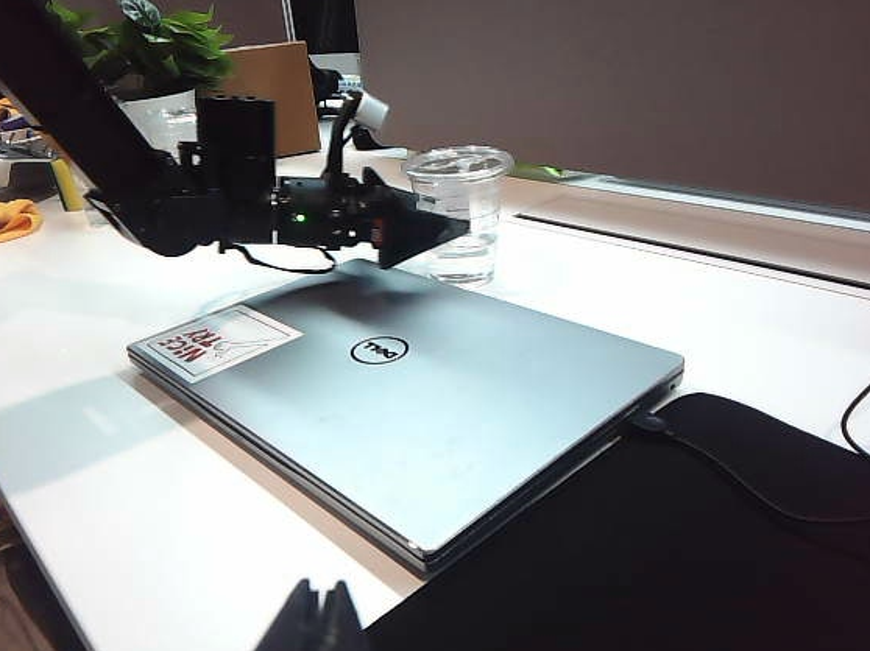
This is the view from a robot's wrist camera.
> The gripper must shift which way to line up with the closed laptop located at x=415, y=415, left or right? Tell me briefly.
Easy: right.
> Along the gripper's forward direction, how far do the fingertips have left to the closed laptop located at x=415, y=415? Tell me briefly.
Roughly 10.3 inches ahead of the tips.
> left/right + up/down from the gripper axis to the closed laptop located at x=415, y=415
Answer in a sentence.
Go 0.7 inches to the right and 6.7 inches down.
